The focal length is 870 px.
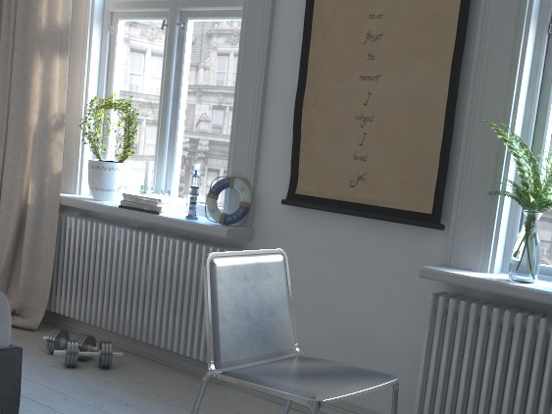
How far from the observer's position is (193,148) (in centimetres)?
442

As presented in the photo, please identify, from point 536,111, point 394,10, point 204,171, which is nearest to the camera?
point 536,111

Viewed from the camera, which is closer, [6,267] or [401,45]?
[401,45]

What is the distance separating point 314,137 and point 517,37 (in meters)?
0.94

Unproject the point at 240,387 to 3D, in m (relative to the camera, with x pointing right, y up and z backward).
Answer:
(-0.16, -0.84, -4.00)

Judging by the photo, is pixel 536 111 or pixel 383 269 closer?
pixel 536 111

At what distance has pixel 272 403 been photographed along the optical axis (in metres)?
3.84

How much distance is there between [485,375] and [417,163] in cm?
86

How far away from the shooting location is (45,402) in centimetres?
351

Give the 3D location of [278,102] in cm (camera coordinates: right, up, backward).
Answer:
(1, 46, -393)

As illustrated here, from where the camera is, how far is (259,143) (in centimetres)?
399

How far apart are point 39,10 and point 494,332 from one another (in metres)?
2.89

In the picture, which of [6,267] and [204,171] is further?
[6,267]

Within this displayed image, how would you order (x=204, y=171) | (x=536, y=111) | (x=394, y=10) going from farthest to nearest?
(x=204, y=171) > (x=394, y=10) > (x=536, y=111)

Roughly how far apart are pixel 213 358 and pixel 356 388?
0.45m

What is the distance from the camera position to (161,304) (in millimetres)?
4190

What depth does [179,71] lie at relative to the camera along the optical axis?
4.44m

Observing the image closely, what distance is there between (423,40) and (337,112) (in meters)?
0.46

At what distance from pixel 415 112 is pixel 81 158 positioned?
2.08 metres

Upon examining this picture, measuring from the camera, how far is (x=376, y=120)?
141 inches

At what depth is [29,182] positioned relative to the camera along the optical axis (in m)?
4.61

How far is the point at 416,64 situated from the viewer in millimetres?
3461

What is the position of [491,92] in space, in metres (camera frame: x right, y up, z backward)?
(0.80, 0.42, -3.29)
